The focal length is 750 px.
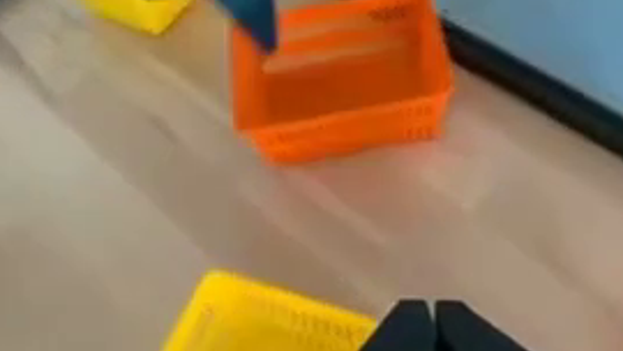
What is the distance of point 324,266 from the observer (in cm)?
50.4

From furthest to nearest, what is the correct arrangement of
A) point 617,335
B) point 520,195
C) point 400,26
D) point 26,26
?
point 26,26
point 400,26
point 520,195
point 617,335

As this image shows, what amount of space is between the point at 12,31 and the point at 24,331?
326 millimetres

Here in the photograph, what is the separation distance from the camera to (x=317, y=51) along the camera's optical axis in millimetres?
602

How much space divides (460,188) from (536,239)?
0.218 ft

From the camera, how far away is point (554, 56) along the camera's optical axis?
5.239ft

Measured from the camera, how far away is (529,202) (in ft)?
1.644

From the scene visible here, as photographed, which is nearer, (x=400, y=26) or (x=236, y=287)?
(x=236, y=287)

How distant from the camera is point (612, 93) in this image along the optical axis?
4.930ft

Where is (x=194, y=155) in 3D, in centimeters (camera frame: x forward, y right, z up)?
(58.6, -8.9, 1.5)

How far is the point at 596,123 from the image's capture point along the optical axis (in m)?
0.515

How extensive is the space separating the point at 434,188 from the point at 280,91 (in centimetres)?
15.8

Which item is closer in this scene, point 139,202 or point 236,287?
point 236,287

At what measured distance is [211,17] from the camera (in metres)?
0.680

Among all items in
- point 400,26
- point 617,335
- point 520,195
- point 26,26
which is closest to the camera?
point 617,335

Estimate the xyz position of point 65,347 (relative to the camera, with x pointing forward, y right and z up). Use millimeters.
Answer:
(508, -166, -117)

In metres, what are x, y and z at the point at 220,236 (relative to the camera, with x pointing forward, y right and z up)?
(0.536, -0.064, -0.044)

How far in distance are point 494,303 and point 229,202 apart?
208 millimetres

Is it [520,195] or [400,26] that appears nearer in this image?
[520,195]

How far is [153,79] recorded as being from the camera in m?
0.646

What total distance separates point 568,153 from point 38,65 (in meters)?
0.467

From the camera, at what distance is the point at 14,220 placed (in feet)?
1.911

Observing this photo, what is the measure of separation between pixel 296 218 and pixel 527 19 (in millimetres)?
1310
